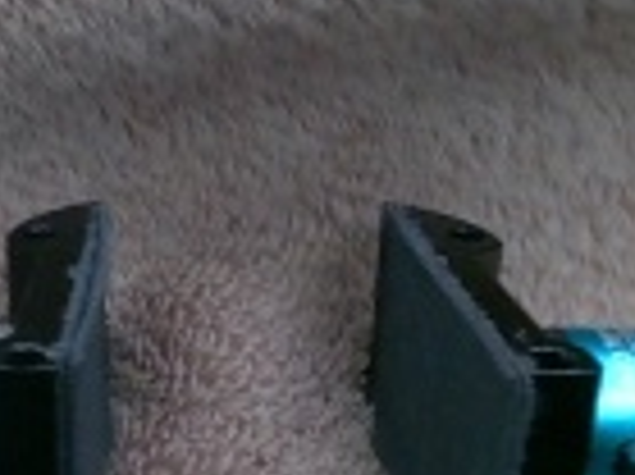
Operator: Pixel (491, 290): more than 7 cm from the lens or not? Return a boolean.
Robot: True
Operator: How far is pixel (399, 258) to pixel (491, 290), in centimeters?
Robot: Roughly 1.3 cm.
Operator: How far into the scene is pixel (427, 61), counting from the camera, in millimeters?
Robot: Roughly 116 mm.
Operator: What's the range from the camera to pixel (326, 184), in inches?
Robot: Roughly 4.9 in.
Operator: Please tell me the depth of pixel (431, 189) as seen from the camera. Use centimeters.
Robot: Roughly 12.7 cm.
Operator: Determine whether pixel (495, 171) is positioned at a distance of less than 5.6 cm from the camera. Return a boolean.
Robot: False
